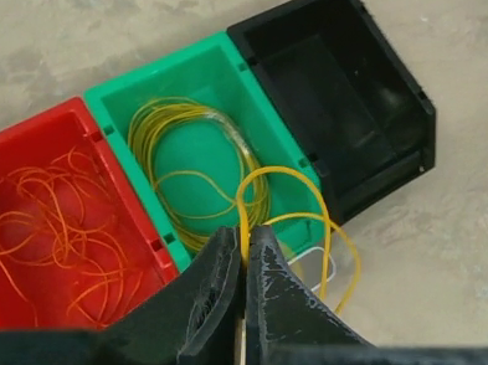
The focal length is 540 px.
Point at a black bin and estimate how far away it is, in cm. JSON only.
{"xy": [345, 93], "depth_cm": 51.5}
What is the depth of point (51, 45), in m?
0.47
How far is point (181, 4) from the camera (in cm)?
51.1
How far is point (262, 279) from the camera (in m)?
0.10
